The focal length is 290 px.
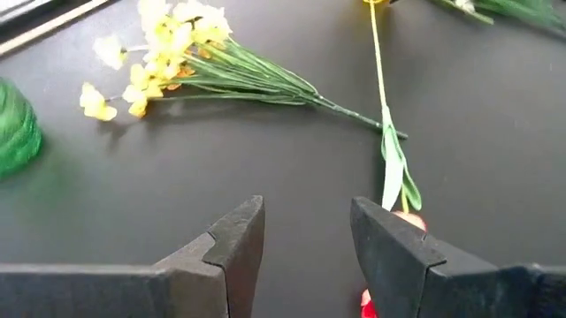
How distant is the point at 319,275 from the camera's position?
0.233 metres

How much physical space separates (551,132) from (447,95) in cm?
12.3

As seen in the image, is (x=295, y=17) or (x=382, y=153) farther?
(x=295, y=17)

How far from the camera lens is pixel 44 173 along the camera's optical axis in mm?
243

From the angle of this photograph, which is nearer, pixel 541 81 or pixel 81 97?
pixel 81 97

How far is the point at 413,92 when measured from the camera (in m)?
0.327

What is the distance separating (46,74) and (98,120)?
0.266 ft

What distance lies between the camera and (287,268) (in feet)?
0.763

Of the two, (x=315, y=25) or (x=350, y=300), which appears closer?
(x=350, y=300)

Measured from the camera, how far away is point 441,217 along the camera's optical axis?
0.871ft

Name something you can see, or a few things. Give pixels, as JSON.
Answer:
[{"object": "red tulip bloom", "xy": [409, 218]}]

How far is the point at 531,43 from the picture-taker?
386mm

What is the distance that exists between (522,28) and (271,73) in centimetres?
37.6

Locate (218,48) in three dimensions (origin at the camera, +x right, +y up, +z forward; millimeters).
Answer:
(-66, 113, 283)

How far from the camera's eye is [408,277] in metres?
0.066

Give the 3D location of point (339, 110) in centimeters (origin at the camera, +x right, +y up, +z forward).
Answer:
(5.7, 5.3, 30.1)

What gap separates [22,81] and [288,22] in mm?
289

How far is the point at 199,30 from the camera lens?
0.284 meters
